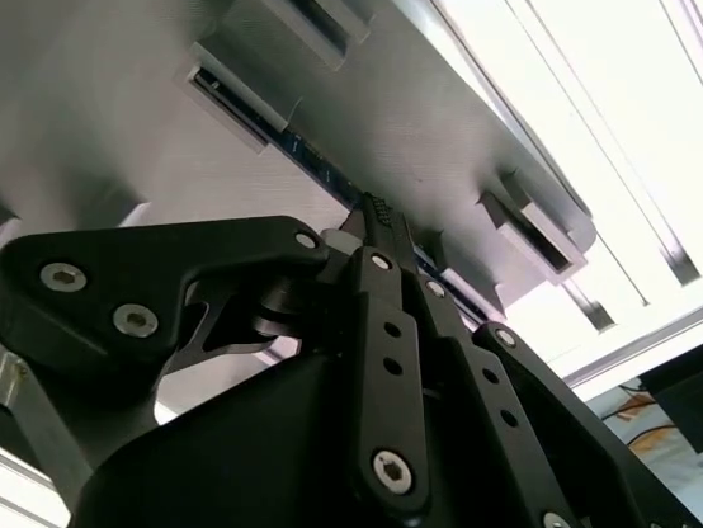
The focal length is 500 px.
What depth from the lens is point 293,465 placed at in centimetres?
6.8

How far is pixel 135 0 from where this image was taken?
0.516 feet

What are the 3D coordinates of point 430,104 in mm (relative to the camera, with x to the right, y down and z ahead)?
(27, -55, 174)

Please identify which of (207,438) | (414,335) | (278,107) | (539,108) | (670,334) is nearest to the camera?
(207,438)

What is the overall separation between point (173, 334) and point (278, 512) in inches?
1.22

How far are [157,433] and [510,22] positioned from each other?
16.3 cm

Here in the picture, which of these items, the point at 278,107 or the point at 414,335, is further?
the point at 278,107

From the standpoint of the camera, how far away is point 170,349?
0.075m

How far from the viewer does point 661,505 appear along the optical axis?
0.088m

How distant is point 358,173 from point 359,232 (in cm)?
4.6

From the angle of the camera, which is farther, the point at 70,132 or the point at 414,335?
the point at 70,132

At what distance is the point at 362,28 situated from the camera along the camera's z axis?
139mm

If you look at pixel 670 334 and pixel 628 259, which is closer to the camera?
pixel 628 259

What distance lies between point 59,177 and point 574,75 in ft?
0.635

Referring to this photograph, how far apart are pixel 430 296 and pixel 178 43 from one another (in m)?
0.119

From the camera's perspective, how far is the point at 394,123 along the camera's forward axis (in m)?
0.178

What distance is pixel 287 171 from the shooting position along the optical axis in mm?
188

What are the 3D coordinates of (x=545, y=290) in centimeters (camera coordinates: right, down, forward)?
(8.5, 1.1, 22.2)

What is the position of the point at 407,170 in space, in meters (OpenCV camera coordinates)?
(0.021, -0.035, 0.187)

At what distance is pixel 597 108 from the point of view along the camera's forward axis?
0.589 ft

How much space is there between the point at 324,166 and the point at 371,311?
0.285ft

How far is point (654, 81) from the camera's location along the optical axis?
0.571 feet

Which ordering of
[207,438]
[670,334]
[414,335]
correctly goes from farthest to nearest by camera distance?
[670,334] > [414,335] > [207,438]
